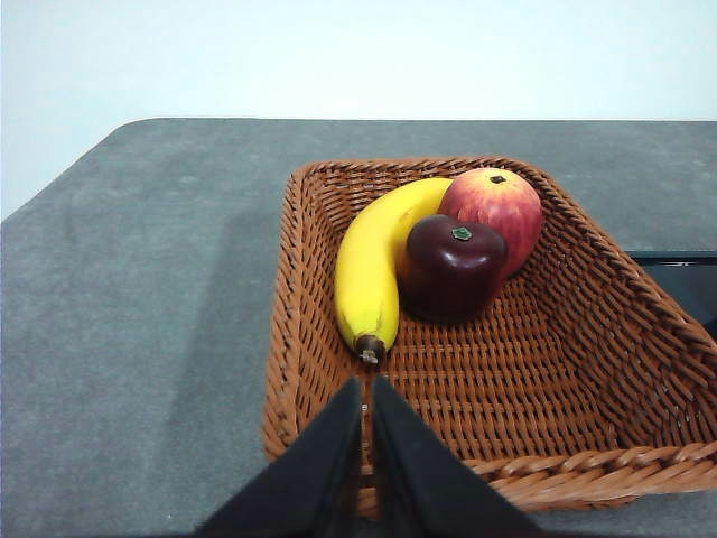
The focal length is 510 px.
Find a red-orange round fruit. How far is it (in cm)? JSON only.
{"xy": [497, 207], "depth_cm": 31.3}
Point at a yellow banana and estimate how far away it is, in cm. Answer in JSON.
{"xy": [370, 269], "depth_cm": 28.9}
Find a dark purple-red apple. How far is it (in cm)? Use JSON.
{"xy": [453, 269], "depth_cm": 27.4}
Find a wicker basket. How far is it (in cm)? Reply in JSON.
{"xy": [583, 370], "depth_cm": 27.5}
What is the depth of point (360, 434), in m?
0.106
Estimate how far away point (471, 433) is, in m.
0.243
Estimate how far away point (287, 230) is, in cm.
30.1
